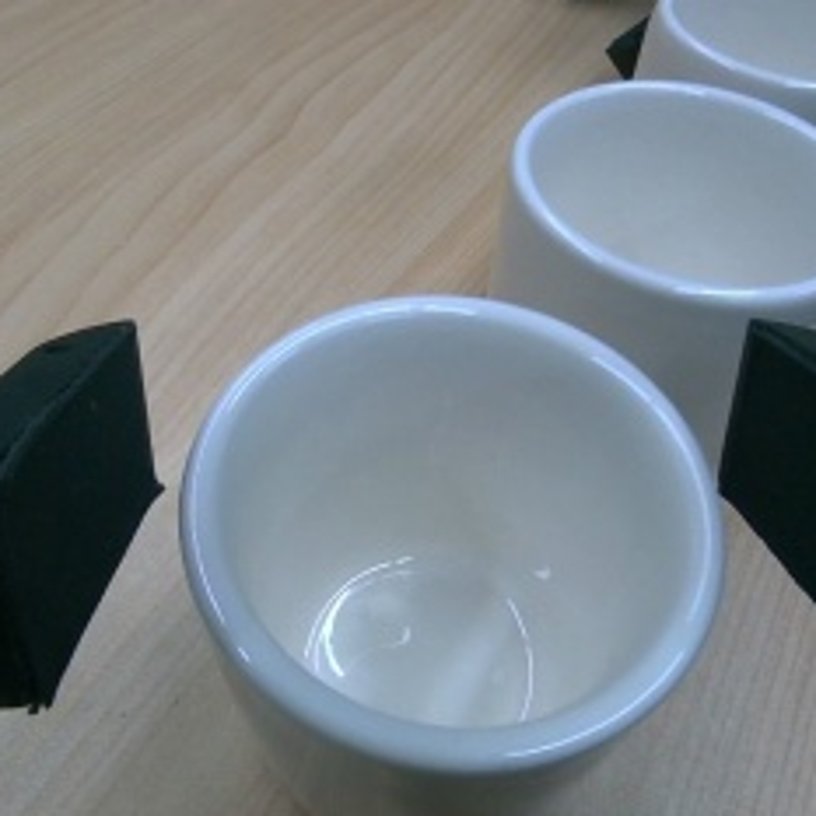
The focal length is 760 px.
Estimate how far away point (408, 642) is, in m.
0.14
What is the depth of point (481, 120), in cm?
26.6
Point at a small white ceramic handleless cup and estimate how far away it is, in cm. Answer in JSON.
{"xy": [450, 541], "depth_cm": 14.4}
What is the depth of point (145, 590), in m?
0.15
